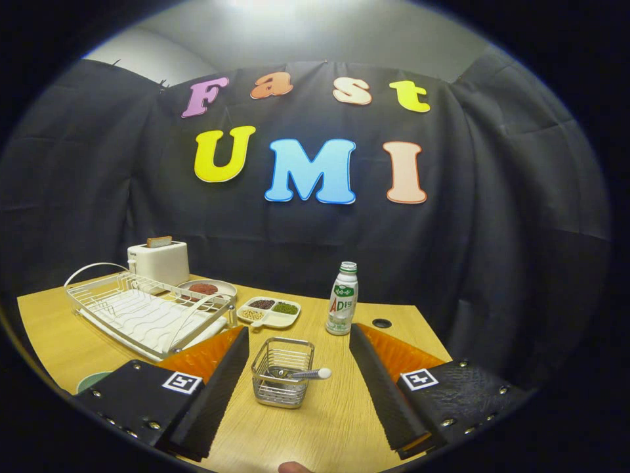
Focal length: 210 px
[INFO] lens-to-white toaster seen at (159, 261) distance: 515 millimeters
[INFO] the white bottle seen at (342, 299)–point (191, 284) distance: 500 millimeters
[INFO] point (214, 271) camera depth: 814 millimeters
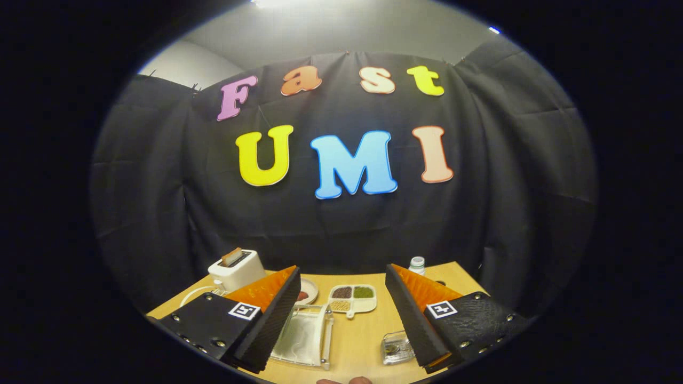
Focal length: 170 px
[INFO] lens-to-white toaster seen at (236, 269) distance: 426 millimeters
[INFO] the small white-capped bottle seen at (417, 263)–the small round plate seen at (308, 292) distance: 382 millimeters
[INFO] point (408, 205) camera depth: 714 millimeters
